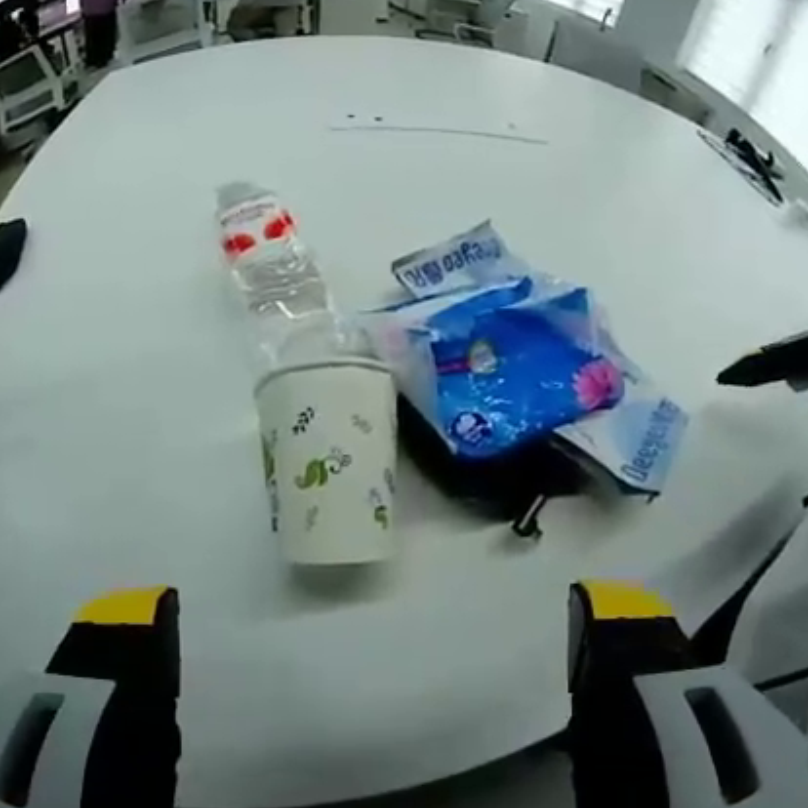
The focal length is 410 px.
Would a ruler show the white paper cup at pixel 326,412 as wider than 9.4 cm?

no

